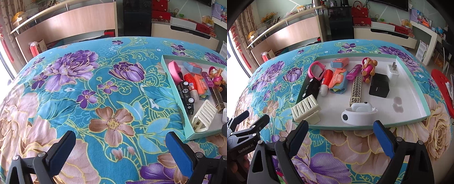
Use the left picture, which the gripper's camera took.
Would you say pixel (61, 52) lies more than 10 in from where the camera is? yep
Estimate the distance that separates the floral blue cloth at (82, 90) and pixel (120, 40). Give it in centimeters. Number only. 28.1
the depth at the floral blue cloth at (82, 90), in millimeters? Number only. 235
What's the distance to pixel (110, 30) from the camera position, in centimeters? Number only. 135.4
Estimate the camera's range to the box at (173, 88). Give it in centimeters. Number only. 19.4
